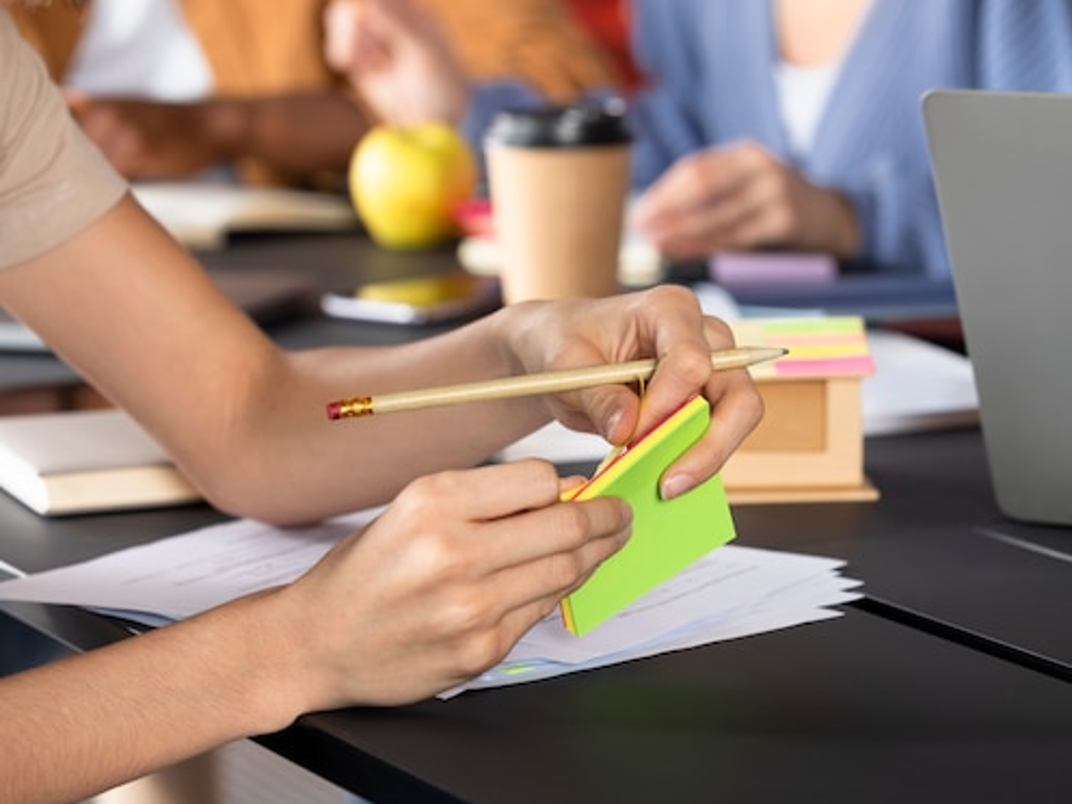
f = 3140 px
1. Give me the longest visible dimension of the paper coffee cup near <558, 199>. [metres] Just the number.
0.10
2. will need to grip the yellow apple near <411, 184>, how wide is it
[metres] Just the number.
0.08
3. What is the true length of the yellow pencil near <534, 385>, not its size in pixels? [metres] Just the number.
0.18
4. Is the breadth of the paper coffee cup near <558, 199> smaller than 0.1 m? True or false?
true
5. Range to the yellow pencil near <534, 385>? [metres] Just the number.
1.23
